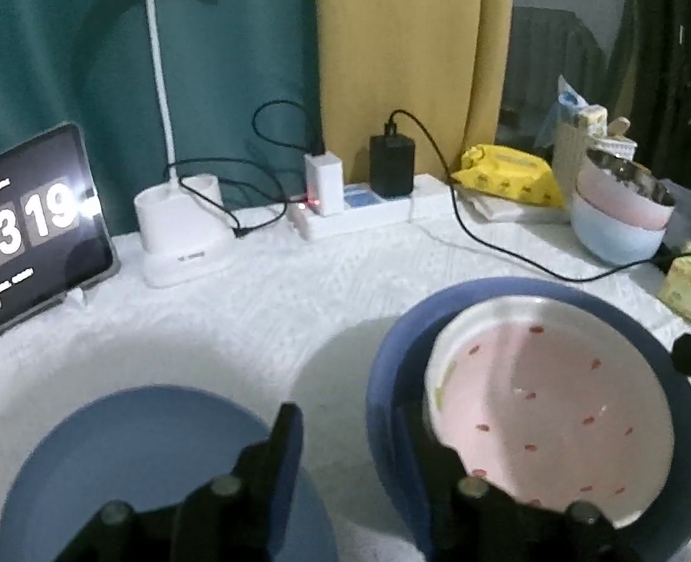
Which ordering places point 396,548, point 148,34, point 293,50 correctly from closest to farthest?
point 396,548
point 148,34
point 293,50

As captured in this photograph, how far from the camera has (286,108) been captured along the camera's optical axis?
1.327 feet

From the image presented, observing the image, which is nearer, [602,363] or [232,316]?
[602,363]

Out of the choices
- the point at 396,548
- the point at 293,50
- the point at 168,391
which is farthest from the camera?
the point at 293,50

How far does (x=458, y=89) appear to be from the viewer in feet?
1.321

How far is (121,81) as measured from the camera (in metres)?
0.302

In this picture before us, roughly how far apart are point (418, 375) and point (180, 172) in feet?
1.106

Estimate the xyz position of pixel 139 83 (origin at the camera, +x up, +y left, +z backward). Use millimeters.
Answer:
(207, 206, -304)

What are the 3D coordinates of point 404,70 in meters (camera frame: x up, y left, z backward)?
(0.238, -0.065, -0.373)

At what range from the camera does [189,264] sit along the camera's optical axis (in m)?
0.345

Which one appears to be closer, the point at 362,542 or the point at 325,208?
the point at 362,542

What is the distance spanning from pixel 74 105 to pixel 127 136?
89 mm

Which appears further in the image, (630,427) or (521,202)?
(521,202)

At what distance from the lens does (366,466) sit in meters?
0.193

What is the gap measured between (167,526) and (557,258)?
40.6cm

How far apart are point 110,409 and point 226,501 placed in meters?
0.159

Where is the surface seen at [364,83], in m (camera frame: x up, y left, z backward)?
(0.219, -0.020, -0.376)

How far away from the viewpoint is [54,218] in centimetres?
29.7

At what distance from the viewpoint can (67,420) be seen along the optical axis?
0.163 meters

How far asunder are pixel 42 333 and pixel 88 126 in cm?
23.4

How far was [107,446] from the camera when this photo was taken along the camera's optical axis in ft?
0.575

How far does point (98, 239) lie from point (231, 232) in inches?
5.71

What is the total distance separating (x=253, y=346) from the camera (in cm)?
27.1
